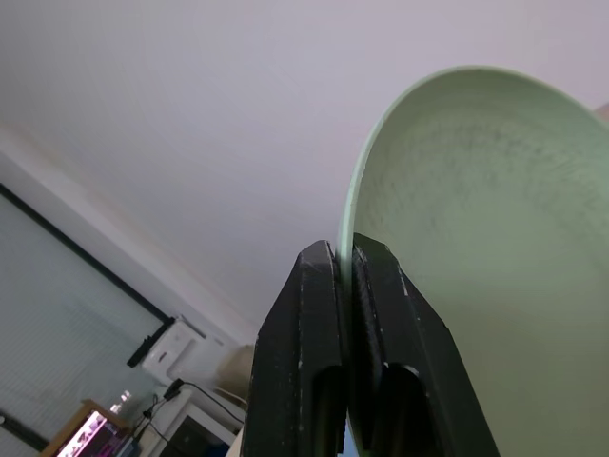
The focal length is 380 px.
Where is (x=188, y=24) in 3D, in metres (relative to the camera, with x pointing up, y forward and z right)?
(0.463, 0.845, -0.251)

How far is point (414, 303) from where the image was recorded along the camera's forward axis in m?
0.068

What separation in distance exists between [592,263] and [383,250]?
0.455ft

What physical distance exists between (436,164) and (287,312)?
3.85 inches

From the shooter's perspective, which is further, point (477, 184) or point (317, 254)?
point (477, 184)

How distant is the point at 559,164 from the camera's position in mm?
170

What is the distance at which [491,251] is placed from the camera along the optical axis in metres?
0.147

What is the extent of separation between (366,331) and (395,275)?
0.013m

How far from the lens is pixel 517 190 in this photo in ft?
0.529

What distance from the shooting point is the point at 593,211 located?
17.0 cm

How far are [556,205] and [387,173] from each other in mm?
98

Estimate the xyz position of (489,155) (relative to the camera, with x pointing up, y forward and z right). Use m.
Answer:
(0.030, 0.156, 0.079)

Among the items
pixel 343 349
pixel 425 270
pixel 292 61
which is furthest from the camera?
pixel 292 61

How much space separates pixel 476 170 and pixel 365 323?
11.1cm

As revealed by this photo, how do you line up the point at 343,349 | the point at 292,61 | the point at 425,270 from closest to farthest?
the point at 343,349 < the point at 425,270 < the point at 292,61

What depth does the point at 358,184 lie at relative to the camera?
0.312ft

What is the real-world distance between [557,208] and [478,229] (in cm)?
5.2

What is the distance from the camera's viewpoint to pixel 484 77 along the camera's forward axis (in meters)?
0.143

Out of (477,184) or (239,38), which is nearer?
(477,184)

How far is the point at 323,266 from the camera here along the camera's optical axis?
3.02 inches

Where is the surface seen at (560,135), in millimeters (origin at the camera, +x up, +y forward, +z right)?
(42, 168, 118)

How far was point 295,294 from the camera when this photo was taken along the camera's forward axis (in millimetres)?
72
